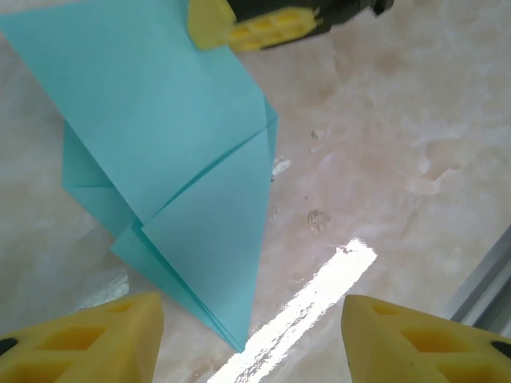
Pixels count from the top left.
Distance from the fingertips to the paper seen at (171, 127): 103 mm.
